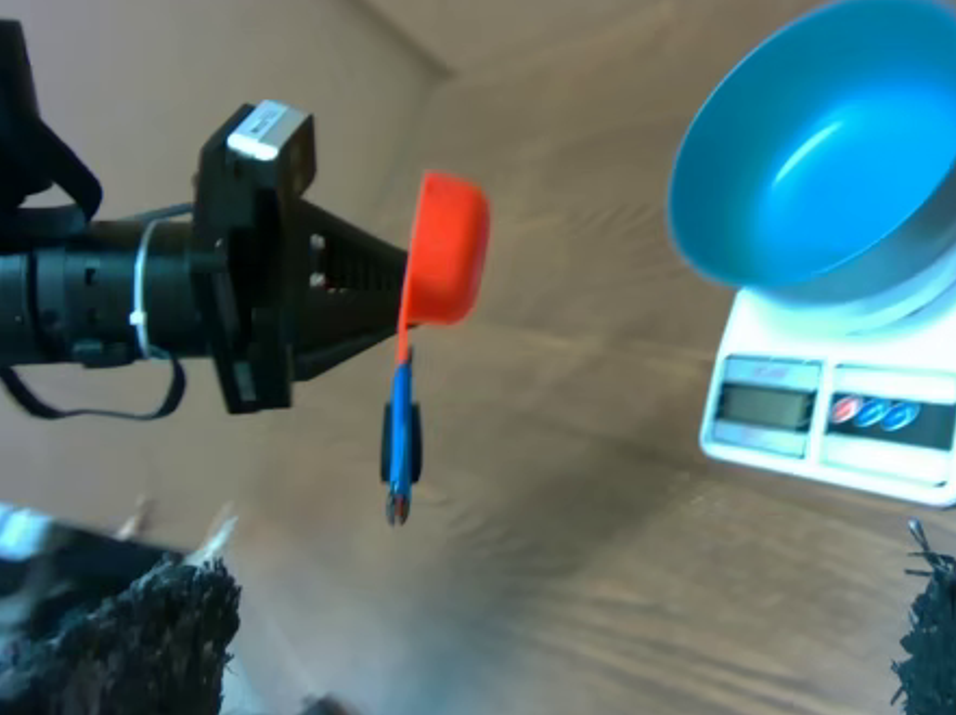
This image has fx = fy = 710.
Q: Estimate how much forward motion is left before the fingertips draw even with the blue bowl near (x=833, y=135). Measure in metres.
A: Around 0.360 metres
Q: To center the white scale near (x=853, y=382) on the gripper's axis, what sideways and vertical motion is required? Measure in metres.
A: Right 0.142 metres, down 0.099 metres
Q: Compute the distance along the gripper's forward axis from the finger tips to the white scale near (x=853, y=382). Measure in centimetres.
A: Around 25.8 centimetres
